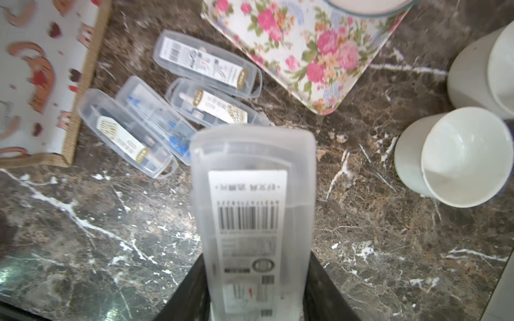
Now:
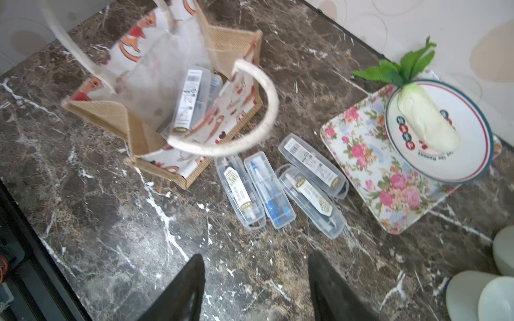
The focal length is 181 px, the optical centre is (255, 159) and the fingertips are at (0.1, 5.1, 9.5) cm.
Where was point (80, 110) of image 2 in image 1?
out of view
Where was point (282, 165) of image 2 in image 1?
[171, 84]
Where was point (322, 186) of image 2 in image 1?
[228, 91]
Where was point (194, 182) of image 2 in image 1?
[76, 154]
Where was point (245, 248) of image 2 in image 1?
[168, 199]
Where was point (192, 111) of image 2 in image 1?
out of view
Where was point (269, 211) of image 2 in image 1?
[175, 149]
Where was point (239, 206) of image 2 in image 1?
[135, 159]
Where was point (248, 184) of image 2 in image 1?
[136, 127]
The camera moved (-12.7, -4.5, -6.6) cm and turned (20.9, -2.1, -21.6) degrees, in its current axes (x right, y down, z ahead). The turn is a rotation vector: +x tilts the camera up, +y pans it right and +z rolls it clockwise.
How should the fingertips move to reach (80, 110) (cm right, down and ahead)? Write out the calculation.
Same point in image 1: out of view, so can't triangulate
Depth by eye ~ 21.3 cm
Right of the camera ~ -20.8 cm
Down from the camera ~ -5.5 cm
From the fingertips = (right, down, depth) - fingertips = (-20.8, -5.5, 21.3) - (0.1, 5.1, 9.5) = (-20.9, -10.6, 11.8) cm
Between the fingers? no
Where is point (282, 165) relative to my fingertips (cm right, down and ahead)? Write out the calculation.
Same point in image 1: (171, 84)
Lens distortion: small
Corrected for the turn = (171, 84) rotated by (-20.9, 2.1, 21.6) degrees = (205, 132)
Shift in x = 205 - 282 = -77 px
Pixels from centre = 205 - 255 = -50 px
Depth = (focal length * move right - pixels from centre * move ahead) / shift = (181 * (-12.7) - (-50) * (-6.6)) / (-77) = (-2298.7 - 330) / (-77) = -2628.7 / (-77) = 34.1 cm
Right of the camera ~ 5.0 cm
Down from the camera ~ 1.0 cm
From the fingertips = (right, down, depth) - fingertips = (5.0, 1.0, 34.1) - (0.1, 5.1, 9.5) = (4.9, -4.1, 24.6) cm
Between the fingers? no
